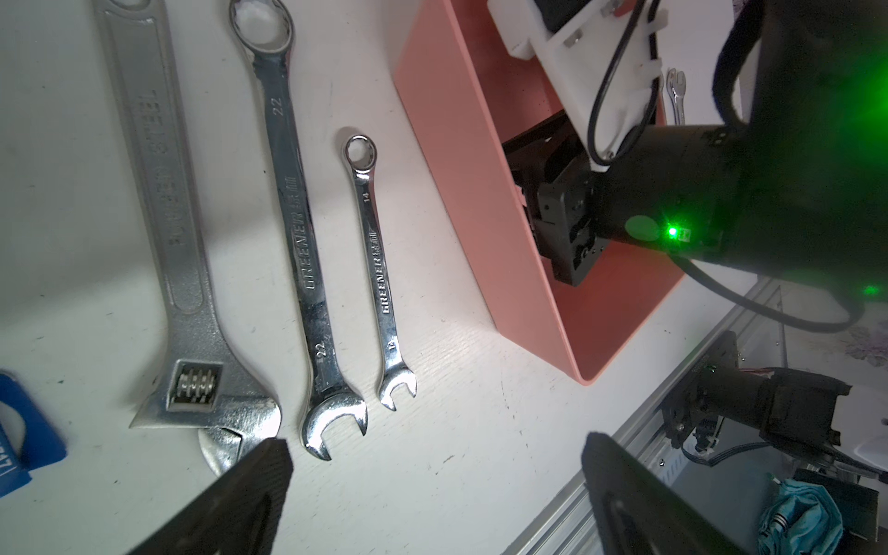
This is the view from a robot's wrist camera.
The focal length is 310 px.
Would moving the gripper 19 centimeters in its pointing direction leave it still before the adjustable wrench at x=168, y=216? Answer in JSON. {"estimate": false}
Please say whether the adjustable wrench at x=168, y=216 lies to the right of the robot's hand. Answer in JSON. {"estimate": false}
